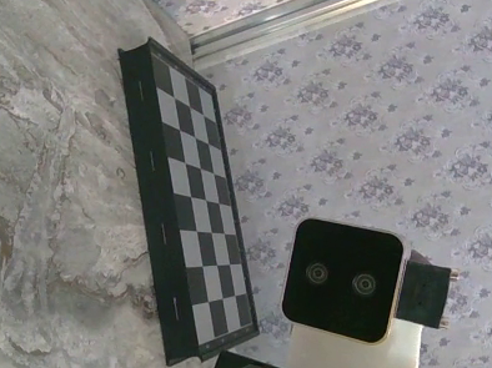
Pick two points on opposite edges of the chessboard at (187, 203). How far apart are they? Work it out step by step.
True size ≈ 35.4 cm
Edges: (159, 45), (214, 354)
Size in pixels = √((214 − 159)² + (354 − 45)²) = 314 px
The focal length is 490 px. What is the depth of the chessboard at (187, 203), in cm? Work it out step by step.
Depth = focal length × true size / size in pixels = 490 × 35.4 / 314 = 55.2 cm
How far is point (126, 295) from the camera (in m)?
0.470
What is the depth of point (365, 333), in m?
0.175
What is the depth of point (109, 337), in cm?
43.3
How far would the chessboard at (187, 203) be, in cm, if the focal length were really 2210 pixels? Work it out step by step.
Depth = focal length × true size / size in pixels = 2210 × 35.4 / 314 = 249.2 cm
